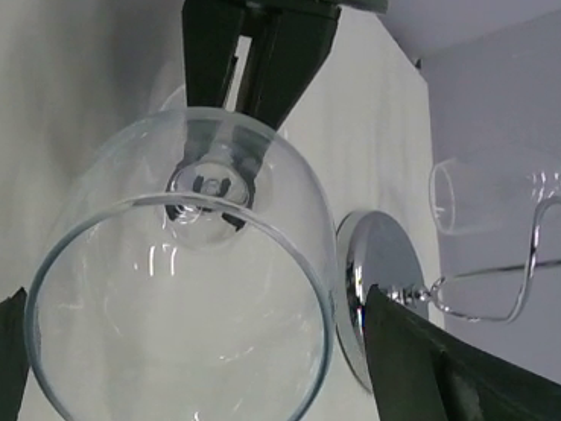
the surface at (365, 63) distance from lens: 0.587 meters.
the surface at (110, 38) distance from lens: 0.292 meters.
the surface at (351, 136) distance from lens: 0.526 meters.
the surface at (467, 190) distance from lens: 0.698 meters.
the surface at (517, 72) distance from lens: 0.715 meters.
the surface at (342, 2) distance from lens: 0.220 meters.
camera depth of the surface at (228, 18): 0.216 meters.
